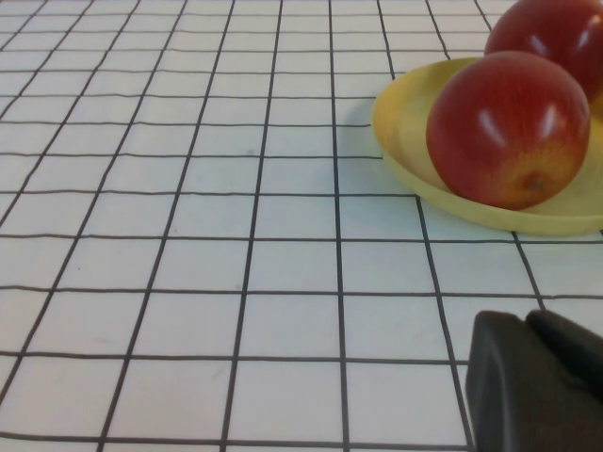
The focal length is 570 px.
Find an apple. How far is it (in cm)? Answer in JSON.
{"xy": [507, 136], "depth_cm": 27.5}
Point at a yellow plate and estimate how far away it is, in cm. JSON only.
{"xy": [400, 108], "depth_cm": 39.7}
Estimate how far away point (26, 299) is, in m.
0.283
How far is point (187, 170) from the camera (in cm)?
36.0
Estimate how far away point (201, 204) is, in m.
0.334
